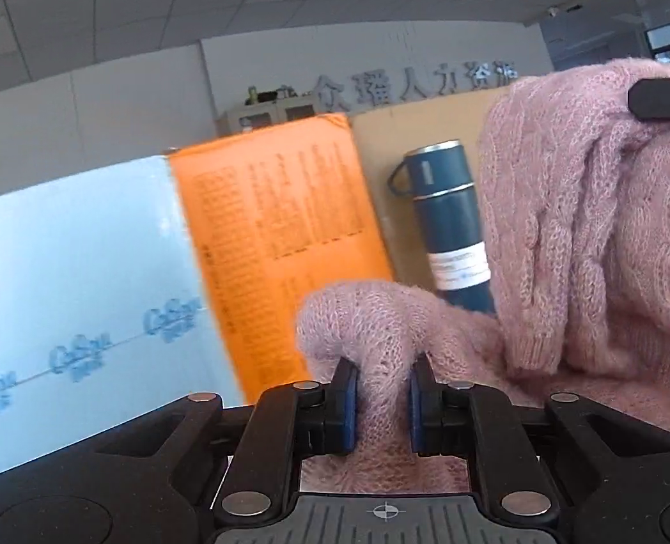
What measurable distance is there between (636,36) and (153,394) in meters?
6.40

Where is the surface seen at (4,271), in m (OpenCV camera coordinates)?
(-0.236, 0.003, 0.279)

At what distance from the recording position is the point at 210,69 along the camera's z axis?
3674mm

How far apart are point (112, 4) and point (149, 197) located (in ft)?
9.86

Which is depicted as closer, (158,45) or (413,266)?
(413,266)

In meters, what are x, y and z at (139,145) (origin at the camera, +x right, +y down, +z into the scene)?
(-1.581, -0.975, 3.485)

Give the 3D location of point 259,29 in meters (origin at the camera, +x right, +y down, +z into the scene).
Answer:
(-0.708, -2.101, 3.766)

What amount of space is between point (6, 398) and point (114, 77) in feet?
12.58

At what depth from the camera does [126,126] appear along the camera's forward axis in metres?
3.43

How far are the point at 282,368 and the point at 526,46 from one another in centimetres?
604.5

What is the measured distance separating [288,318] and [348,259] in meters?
0.08

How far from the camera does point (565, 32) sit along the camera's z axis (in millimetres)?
4916

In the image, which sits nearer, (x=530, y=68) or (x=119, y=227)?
(x=119, y=227)

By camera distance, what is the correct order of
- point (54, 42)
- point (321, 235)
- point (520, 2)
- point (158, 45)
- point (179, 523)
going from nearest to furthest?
point (179, 523), point (321, 235), point (54, 42), point (158, 45), point (520, 2)

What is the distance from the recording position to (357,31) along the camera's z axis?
4249 mm

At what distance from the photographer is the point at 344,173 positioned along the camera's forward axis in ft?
1.53

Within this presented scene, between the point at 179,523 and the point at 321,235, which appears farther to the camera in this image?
the point at 321,235

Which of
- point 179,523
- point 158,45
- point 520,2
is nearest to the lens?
point 179,523

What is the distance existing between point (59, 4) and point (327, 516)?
3.18 meters

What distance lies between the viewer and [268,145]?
444 mm

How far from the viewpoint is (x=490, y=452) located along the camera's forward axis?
7.2cm

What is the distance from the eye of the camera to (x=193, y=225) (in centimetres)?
42.3

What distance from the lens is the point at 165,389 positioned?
13.80 inches
